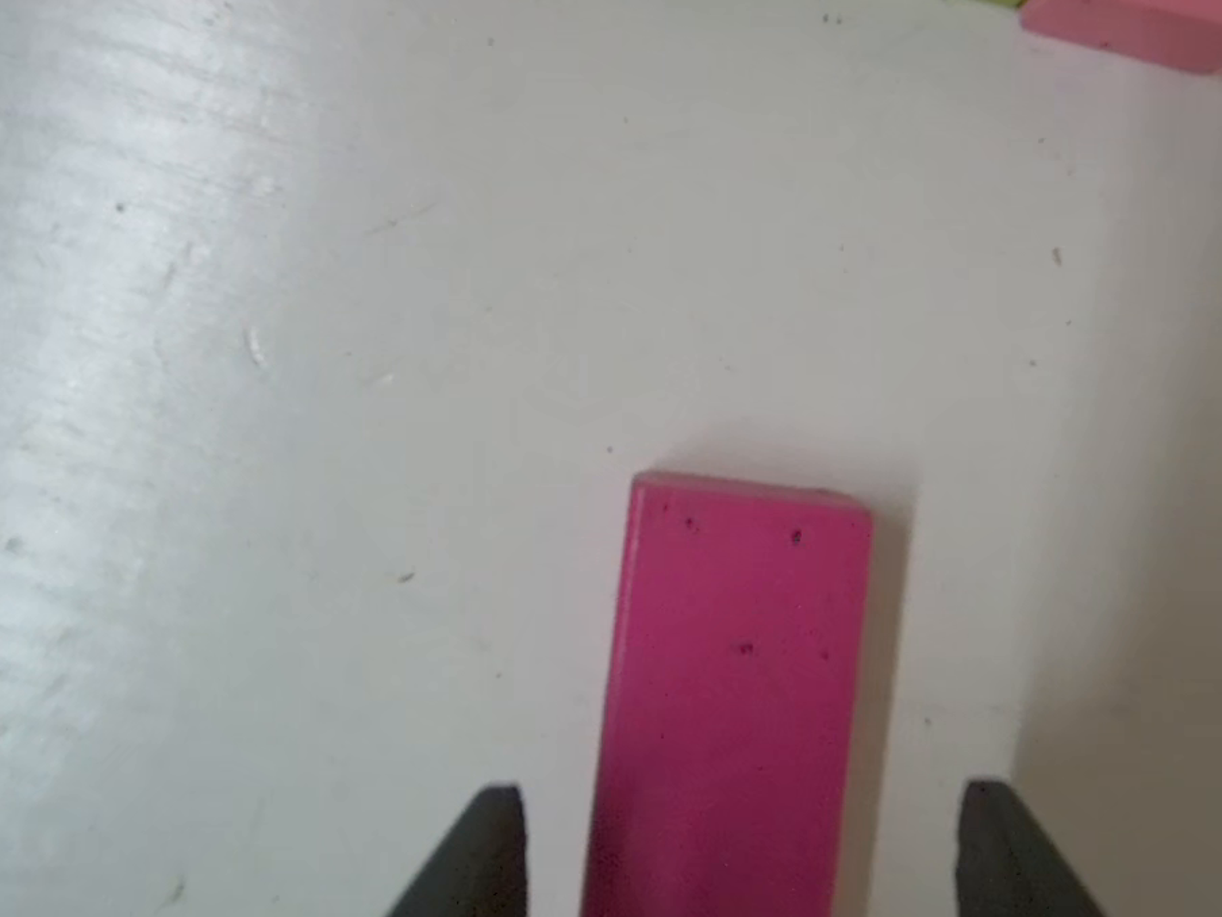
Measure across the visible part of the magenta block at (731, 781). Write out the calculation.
Real size ~ 2.9 cm
Edge pixels: (598, 767), (844, 794)
Size in the image = sqrt((844 - 598)**2 + (794 - 767)**2) = 247 px
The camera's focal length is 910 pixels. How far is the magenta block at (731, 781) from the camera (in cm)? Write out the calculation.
Distance from the camera = focal length * real size / size in the image = 910 * 2.9 / 247 = 10.7 cm
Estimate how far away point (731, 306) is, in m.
0.120
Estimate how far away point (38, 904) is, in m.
0.109
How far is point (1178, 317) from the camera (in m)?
0.128
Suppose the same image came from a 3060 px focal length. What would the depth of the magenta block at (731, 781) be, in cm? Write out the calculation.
Distance from the camera = focal length * real size / size in the image = 3060 * 2.9 / 247 = 35.9 cm
